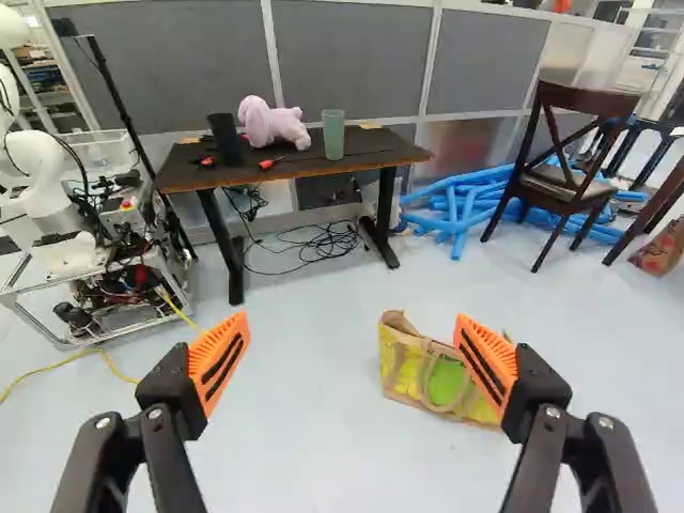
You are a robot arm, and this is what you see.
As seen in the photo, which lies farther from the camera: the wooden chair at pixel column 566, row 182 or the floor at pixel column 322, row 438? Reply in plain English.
The farther one is the wooden chair.

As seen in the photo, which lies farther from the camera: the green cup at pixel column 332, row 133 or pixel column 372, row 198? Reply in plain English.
The farther one is pixel column 372, row 198.

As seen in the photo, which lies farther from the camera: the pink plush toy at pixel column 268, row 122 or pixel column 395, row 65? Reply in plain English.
The farther one is pixel column 395, row 65.

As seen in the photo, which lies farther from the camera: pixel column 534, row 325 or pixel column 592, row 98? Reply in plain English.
The farther one is pixel column 534, row 325.

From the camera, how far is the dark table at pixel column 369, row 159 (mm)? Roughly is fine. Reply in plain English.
It's 1063 millimeters away.

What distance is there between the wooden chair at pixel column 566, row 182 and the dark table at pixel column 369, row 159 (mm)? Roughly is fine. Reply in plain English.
Just about 973 millimeters.

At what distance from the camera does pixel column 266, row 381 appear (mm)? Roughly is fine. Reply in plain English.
Around 1010 millimeters.

